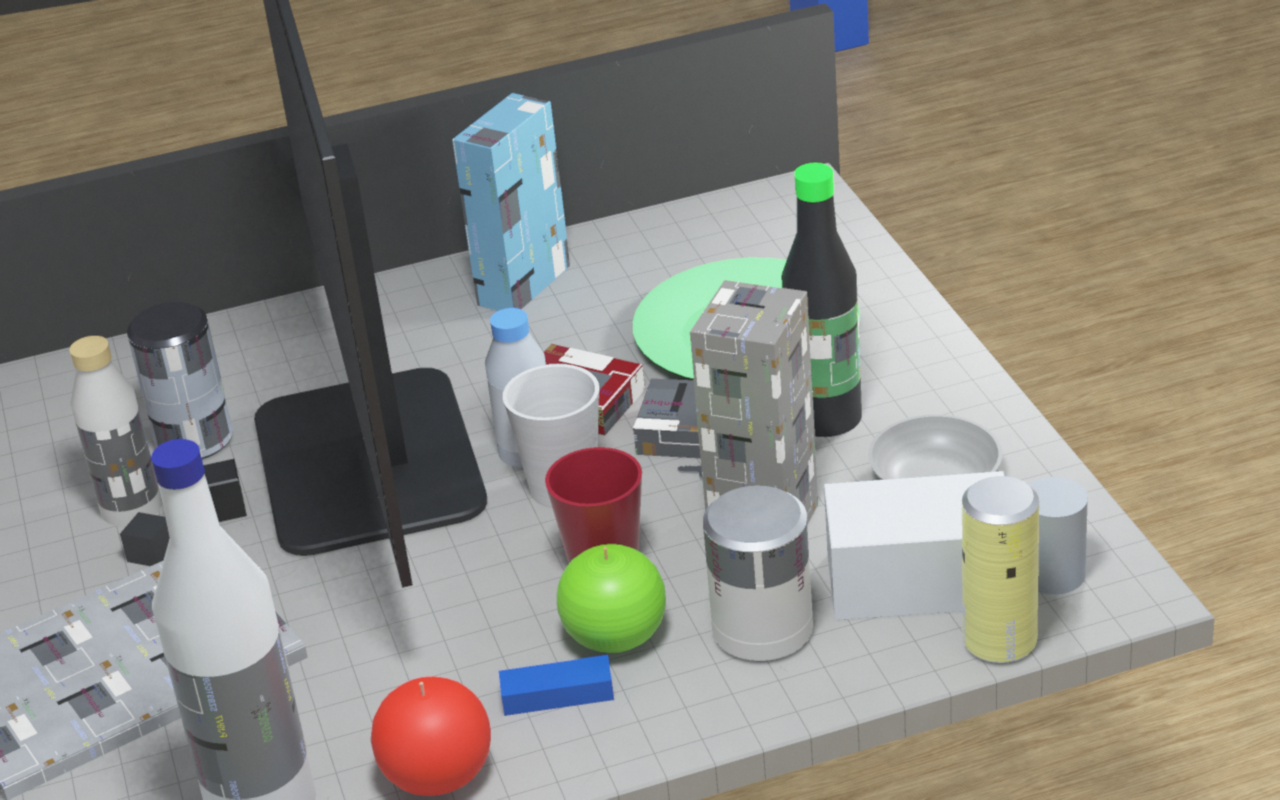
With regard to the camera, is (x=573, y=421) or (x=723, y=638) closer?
(x=723, y=638)

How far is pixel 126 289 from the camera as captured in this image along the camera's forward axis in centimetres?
212.0

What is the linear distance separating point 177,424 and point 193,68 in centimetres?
214.6

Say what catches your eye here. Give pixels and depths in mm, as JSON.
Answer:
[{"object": "box", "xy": [896, 545], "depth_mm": 1695}, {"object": "bottle", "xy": [828, 302], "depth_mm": 1848}]

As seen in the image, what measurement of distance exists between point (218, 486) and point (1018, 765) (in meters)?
0.989

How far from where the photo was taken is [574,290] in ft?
7.017

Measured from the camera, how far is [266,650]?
152.7cm

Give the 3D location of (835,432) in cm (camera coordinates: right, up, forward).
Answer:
(16.0, -2.7, 192.0)

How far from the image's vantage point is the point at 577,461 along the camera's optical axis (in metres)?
1.786

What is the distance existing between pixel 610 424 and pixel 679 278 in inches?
8.34

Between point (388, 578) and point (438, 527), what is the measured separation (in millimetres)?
68

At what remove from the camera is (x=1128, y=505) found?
2802 millimetres

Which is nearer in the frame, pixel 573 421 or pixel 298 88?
pixel 298 88

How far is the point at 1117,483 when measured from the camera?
2.838m

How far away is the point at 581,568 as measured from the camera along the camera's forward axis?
1.698 metres

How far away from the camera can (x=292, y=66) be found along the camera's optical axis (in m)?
1.631

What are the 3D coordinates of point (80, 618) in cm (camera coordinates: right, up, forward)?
(-42.6, -16.7, 179.3)

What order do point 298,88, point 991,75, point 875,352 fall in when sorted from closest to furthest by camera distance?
point 298,88
point 875,352
point 991,75
